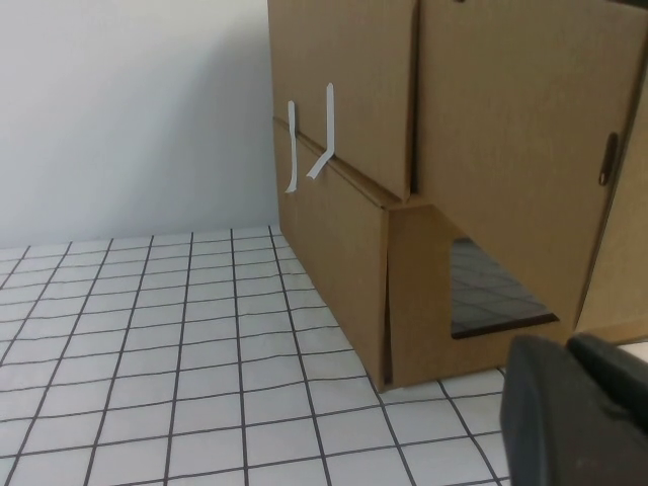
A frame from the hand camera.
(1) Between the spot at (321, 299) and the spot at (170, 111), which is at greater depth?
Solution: spot at (170, 111)
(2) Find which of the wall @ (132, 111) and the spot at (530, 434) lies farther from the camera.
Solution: wall @ (132, 111)
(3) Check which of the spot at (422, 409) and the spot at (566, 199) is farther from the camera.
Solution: spot at (422, 409)
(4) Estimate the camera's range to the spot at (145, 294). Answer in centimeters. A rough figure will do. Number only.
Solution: 66
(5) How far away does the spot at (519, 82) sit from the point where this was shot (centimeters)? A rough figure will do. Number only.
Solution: 28
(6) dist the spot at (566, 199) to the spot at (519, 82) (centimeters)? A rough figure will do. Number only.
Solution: 6
